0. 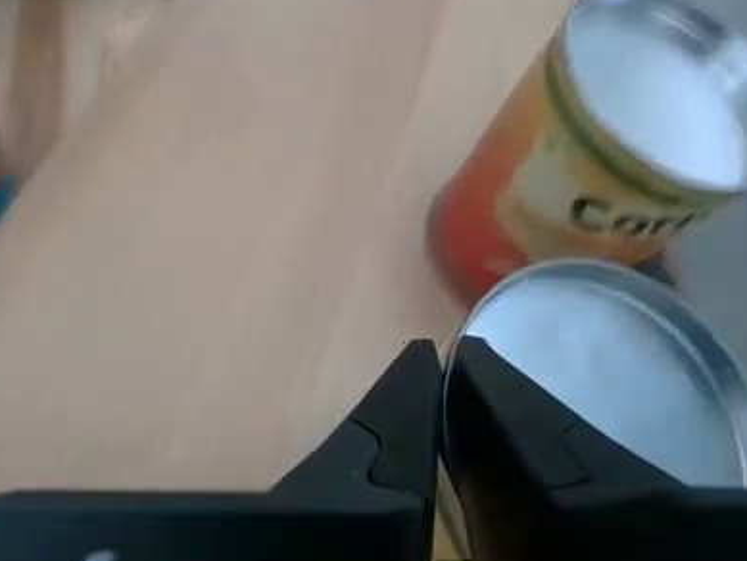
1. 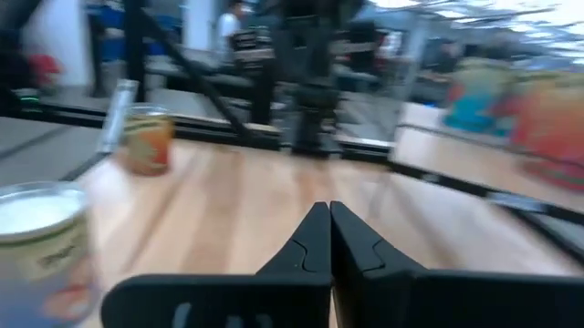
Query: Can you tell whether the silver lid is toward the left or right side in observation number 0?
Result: Right.
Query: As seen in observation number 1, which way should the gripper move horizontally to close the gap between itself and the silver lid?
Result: Left.
